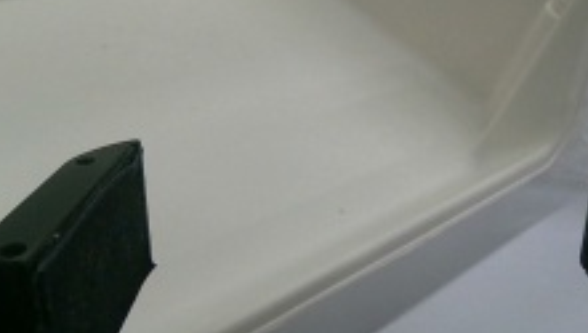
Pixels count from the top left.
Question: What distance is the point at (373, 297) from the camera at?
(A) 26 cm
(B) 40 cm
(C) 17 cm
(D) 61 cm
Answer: (C)

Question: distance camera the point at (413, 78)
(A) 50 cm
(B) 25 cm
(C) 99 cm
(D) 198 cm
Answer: (B)

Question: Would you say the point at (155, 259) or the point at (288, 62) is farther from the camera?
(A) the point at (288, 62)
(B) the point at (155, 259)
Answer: (A)

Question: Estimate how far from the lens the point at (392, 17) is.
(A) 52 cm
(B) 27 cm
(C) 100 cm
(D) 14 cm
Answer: (B)

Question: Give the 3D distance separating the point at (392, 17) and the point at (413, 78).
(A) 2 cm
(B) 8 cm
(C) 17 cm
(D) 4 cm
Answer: (D)

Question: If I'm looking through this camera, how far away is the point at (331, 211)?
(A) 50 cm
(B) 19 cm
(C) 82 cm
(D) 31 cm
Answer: (B)

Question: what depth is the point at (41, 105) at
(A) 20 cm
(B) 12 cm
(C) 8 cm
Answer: (A)

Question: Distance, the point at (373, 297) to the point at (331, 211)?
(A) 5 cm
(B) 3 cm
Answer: (B)

